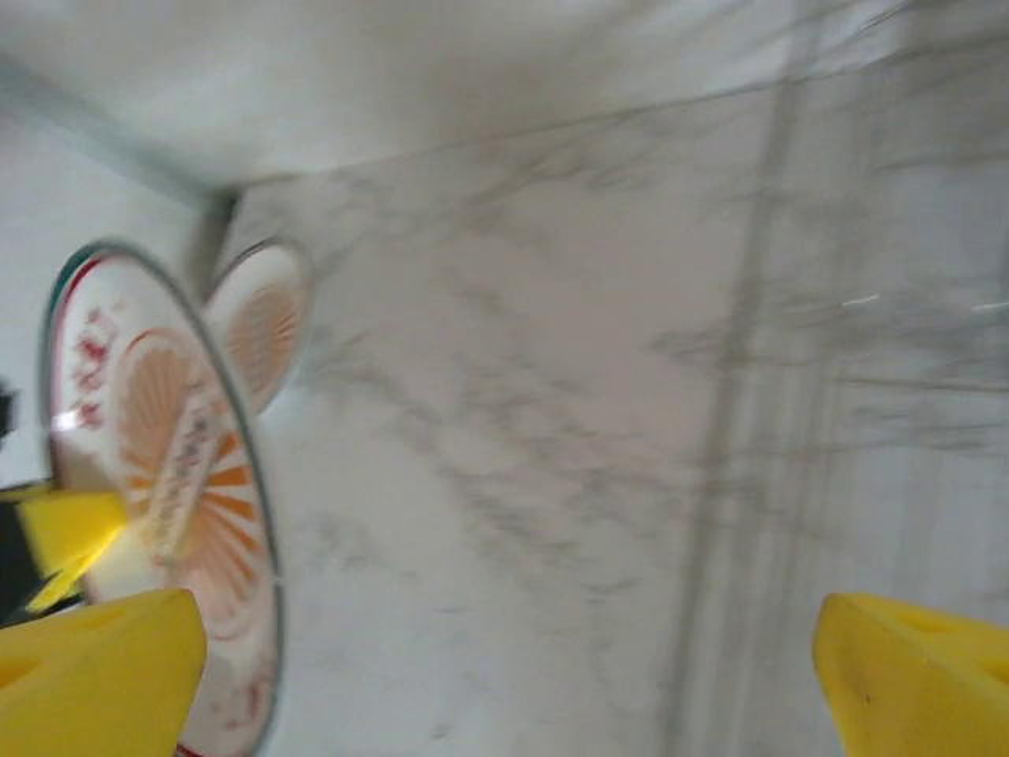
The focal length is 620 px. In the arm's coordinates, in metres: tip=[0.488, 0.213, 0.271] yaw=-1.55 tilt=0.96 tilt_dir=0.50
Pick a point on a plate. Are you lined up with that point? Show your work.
Plate: pixel (145, 417)
Where the gripper would land if lowered vertically: (808, 632)
Offset right in the image ≈ -0.202 m
Offset up in the image ≈ 0.080 m
Image right, in the arm's axes = (cos(yaw), sin(yaw)) = (cos(-1.55), sin(-1.55)) = (0.021, -1.000)
Image up, in the arm's axes = (-sin(yaw), cos(yaw)) = (1.000, 0.021)
Move = offset right × image right + offset up × image up = -0.202 × (0.021, -1.000) + 0.080 × (1.000, 0.021) = (0.076, 0.204) m
Target = tip + move = (0.488, 0.213) + (0.076, 0.204) = (0.564, 0.417) m
Distance to move = √(0.076² + 0.204²) = 0.218 m
Lined up (within 0.02 m)? 0.218 ≥ 0.02, so no
